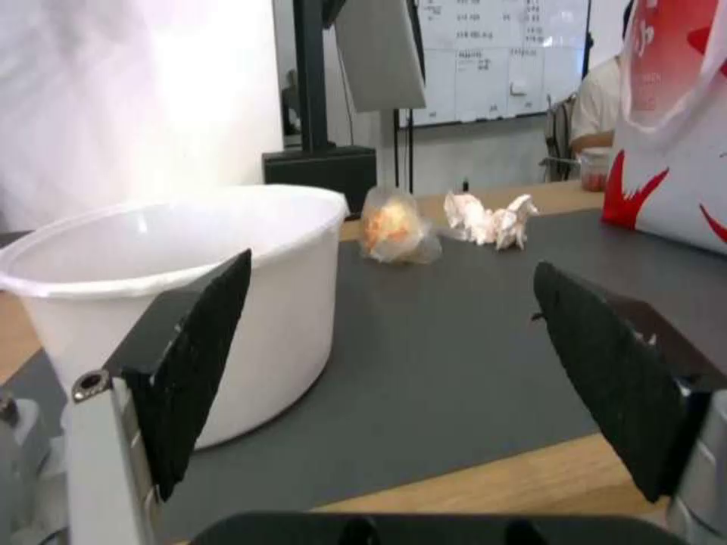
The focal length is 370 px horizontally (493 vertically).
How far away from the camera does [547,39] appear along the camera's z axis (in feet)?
9.775

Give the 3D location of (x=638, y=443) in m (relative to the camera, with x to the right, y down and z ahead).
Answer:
(0.061, 0.028, 0.080)

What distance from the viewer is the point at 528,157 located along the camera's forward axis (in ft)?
11.116

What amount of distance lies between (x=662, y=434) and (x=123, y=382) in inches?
4.34

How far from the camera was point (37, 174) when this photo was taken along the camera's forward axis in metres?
0.684

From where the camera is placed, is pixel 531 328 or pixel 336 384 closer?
pixel 336 384

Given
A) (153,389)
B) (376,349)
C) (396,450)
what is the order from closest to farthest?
(153,389) → (396,450) → (376,349)

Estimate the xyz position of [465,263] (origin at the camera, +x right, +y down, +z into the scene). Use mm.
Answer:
(126, -10, 451)

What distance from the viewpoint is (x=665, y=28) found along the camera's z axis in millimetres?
408

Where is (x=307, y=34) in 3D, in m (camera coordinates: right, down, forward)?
(-0.126, -0.409, 0.832)

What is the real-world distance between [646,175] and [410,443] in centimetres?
46.1

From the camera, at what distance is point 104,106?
0.681m

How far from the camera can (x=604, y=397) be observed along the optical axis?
0.090 metres

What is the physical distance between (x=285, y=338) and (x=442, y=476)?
0.351ft

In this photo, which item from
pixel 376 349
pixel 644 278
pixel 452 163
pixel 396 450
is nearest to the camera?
pixel 396 450

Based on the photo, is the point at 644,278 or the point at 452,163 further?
the point at 452,163

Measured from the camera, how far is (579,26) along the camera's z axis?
9.883 ft

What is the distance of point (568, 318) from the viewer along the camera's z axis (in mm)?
103

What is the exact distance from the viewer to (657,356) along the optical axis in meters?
0.075

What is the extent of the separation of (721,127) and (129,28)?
877mm

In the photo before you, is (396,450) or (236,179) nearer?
(396,450)

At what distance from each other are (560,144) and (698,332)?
214.9cm

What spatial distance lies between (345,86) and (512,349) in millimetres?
2628
